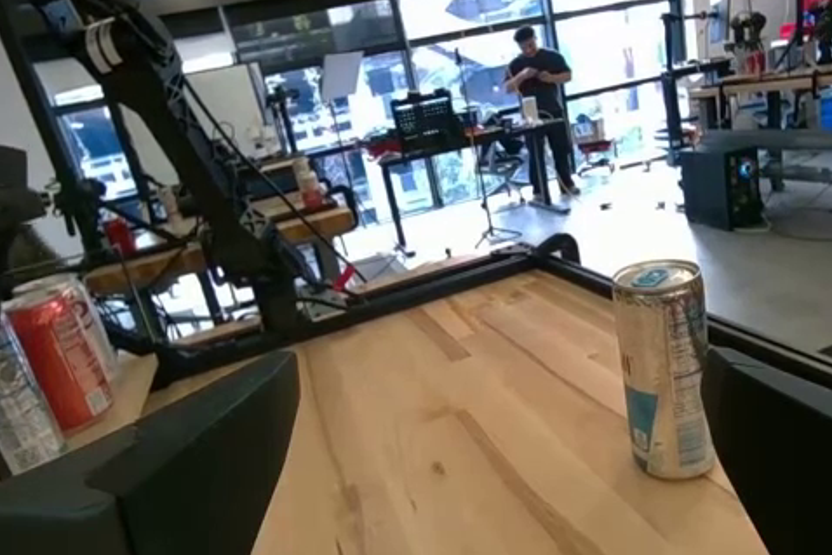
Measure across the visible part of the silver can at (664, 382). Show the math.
Real span ~ 13.8 cm
Opposite edges: (656, 262), (671, 477)
Span in pixels = sqrt((671 - 656)**2 + (477 - 262)**2) = 216 px
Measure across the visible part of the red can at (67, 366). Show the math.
Real span ~ 12.3 cm
Opposite edges: (34, 293), (92, 420)
Span in pixels = sqrt((92 - 34)**2 + (420 - 293)**2) = 140 px
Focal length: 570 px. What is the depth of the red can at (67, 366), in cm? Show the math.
Depth = focal length * real span / span in pixels = 570 * 12.3 / 140 = 50.1 cm
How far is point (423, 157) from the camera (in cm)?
372.3
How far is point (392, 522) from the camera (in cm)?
38.2
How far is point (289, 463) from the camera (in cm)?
47.7
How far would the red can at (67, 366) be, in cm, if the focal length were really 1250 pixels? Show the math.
Depth = focal length * real span / span in pixels = 1250 * 12.3 / 140 = 109.8 cm
